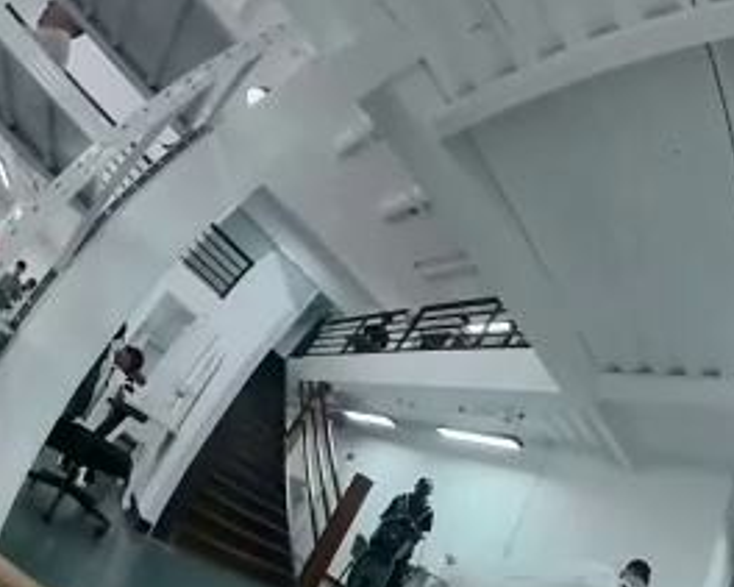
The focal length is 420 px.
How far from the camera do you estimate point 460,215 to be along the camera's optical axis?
90.48 inches

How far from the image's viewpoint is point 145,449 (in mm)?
3675

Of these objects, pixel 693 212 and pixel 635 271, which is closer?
pixel 693 212

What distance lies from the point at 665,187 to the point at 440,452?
14.501 feet

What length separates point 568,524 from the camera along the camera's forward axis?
3174 mm

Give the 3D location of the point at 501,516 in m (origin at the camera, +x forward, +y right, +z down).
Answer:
(3.797, 1.297, 2.281)

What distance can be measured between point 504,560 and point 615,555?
115.5 cm

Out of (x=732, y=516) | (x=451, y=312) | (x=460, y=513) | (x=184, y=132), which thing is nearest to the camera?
(x=184, y=132)

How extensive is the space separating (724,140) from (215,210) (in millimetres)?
1911

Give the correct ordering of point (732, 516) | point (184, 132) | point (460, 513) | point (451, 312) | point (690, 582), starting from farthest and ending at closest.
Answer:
1. point (451, 312)
2. point (460, 513)
3. point (732, 516)
4. point (690, 582)
5. point (184, 132)

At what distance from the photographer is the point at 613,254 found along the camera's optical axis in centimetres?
209.8

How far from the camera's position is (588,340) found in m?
2.670

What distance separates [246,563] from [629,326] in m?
3.589

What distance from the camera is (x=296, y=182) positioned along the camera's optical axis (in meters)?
8.598

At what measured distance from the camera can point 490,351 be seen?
3.859 m

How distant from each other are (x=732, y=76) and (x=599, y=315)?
1.624 metres

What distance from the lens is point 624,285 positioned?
2167 millimetres

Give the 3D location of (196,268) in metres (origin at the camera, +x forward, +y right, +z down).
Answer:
(7.557, -2.829, -0.486)

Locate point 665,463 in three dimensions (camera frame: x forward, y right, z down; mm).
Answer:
(2938, 2665, 1440)

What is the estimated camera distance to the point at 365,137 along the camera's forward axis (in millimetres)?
8237

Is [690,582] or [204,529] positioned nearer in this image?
[690,582]

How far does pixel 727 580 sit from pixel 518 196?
4254 mm
